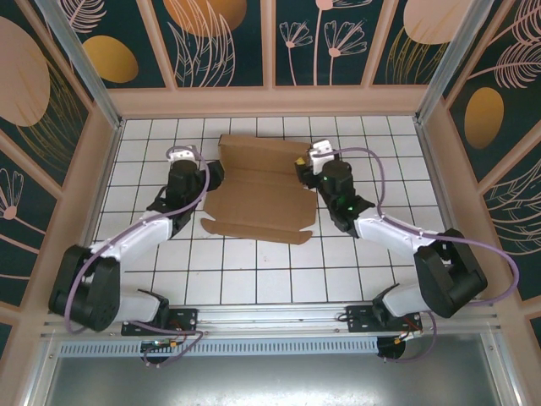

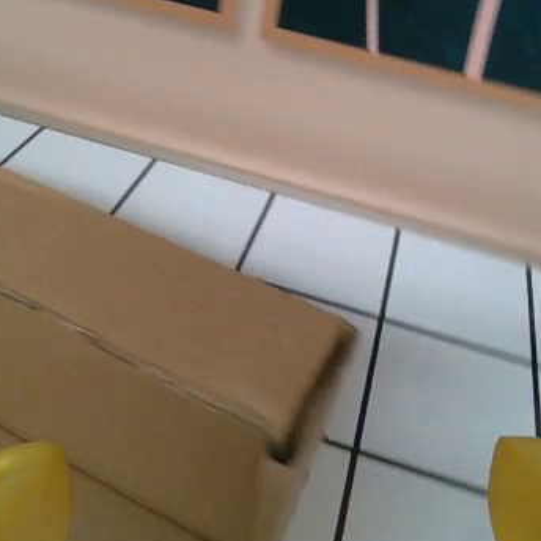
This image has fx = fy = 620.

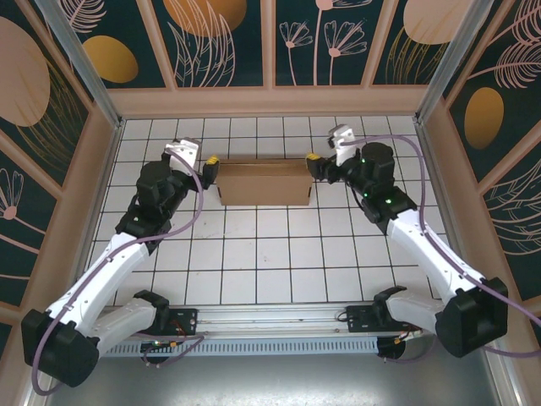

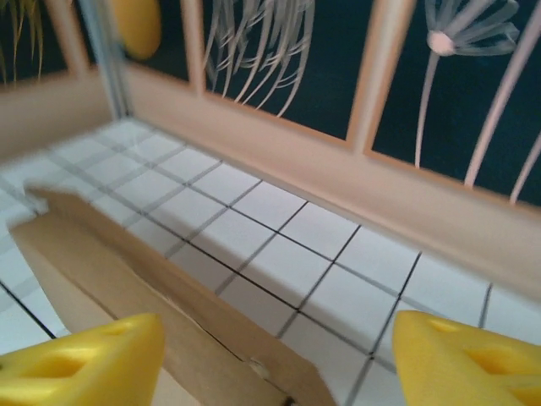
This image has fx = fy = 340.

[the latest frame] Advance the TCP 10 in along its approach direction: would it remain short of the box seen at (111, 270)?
no
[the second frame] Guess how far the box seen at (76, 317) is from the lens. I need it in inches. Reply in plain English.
The box seen at (76, 317) lies at roughly 6.4 in from the camera.
